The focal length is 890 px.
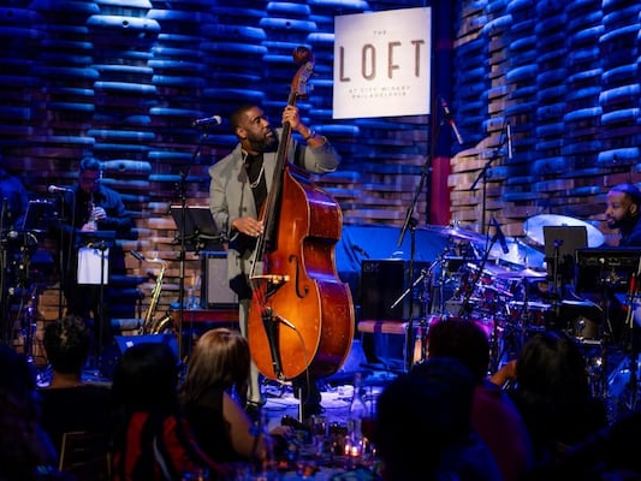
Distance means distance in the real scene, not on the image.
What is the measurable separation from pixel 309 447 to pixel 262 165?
9.96ft

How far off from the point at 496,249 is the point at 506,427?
518 centimetres

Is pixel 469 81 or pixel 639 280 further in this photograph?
pixel 469 81

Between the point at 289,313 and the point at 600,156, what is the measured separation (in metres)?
4.17

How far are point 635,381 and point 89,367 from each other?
5625 mm

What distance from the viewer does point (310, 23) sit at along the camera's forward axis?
10697mm

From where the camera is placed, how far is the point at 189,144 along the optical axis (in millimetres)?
10461

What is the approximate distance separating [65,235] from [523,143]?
5.06m

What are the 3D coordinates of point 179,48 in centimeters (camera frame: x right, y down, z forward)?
(-165, -225, 1045)

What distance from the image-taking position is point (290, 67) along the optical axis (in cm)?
1074

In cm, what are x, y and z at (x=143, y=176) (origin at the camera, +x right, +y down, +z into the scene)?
(-206, -75, 1039)

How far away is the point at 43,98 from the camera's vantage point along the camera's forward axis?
403 inches

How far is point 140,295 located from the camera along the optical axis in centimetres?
1029

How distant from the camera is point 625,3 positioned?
27.6ft

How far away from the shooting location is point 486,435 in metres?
3.23

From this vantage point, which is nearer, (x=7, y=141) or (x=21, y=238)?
(x=21, y=238)

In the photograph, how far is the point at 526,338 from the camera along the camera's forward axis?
761 cm

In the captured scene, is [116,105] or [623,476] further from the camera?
[116,105]

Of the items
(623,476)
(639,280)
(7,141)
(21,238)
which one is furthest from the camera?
(7,141)

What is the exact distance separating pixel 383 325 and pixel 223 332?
5.48 metres

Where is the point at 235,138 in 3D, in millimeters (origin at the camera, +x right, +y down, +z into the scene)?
(-1007, -1199, 10503)

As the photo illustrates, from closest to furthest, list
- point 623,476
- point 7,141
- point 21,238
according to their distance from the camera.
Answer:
1. point 623,476
2. point 21,238
3. point 7,141

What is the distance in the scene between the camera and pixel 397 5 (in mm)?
10944
